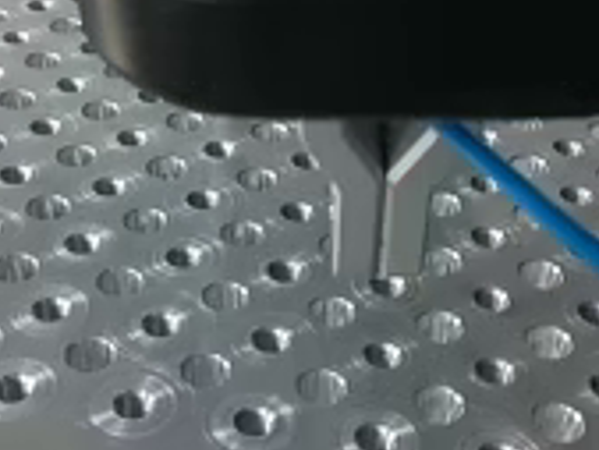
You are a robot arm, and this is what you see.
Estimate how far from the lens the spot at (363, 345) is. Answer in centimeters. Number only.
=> 19
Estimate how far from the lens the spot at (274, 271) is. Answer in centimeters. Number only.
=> 21
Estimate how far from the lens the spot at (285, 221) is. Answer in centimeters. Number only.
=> 22
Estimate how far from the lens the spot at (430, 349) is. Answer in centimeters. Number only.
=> 19
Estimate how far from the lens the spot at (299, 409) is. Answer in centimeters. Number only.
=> 18
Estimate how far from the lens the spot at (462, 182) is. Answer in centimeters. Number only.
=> 24
